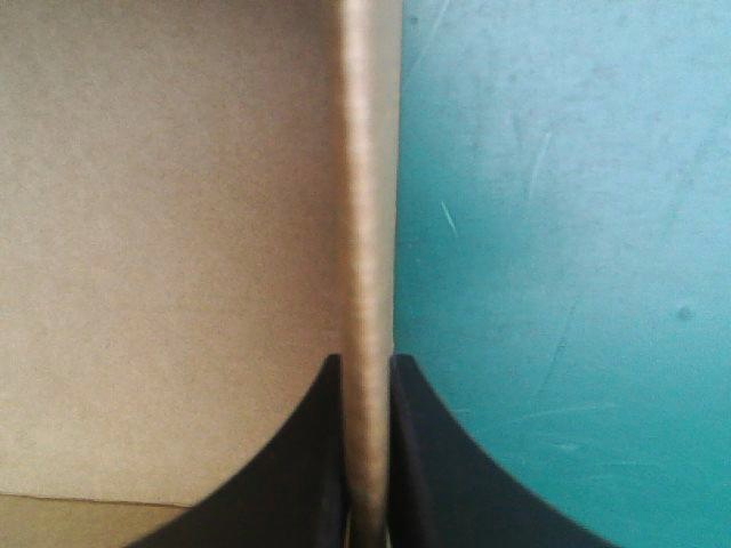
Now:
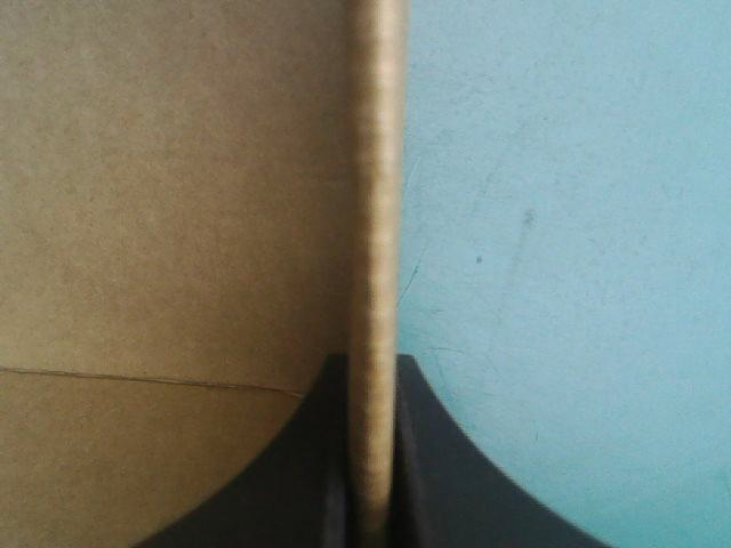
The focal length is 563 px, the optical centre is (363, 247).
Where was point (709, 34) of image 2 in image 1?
out of view
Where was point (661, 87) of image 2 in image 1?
out of view
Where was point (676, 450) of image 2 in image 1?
out of view
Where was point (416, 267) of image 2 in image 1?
[560, 340]
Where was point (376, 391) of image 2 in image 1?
moved
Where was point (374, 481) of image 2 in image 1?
moved
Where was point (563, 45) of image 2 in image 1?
out of view
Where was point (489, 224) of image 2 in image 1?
[705, 243]
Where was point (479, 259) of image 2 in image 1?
[684, 312]
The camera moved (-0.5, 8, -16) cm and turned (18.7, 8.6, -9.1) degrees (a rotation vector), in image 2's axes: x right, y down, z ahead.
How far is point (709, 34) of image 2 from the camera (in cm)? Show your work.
Same point in image 1: out of view, so can't triangulate
Depth by eye ≈ 33.8 cm
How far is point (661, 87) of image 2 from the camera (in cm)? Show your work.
Same point in image 1: out of view, so can't triangulate
Depth by eye ≈ 33.4 cm
